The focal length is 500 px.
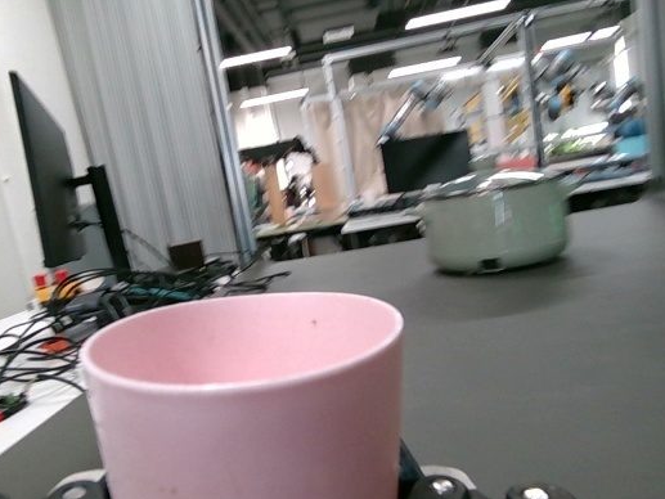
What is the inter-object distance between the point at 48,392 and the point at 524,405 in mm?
565

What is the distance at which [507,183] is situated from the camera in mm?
828

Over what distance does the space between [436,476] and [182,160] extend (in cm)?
266.4

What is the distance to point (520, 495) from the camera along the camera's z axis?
0.108 meters

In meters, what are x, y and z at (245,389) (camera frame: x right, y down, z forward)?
(-0.015, 0.024, 0.086)

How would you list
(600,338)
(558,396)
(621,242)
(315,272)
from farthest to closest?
(315,272), (621,242), (600,338), (558,396)

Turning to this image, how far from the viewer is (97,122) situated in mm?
2633

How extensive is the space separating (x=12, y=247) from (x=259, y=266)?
137.4 cm

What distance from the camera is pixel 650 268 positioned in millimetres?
710

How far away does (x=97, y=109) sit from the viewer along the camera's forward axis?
262.6cm

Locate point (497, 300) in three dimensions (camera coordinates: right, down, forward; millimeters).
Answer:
(220, 69, 678)

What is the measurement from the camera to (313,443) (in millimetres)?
90

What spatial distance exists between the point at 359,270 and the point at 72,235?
60.6 cm

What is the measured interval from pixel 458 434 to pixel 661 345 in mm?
225

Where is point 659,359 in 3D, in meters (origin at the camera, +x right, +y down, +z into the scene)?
(0.267, 0.090, 0.416)

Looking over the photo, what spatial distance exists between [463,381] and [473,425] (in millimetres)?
81

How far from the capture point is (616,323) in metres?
0.513

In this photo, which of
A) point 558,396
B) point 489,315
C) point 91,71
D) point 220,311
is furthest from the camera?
point 91,71

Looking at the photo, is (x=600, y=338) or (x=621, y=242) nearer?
(x=600, y=338)

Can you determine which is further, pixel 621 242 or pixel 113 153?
pixel 113 153

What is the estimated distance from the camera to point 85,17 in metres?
2.571

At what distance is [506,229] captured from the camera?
0.812 meters

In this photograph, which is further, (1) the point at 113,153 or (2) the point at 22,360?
(1) the point at 113,153
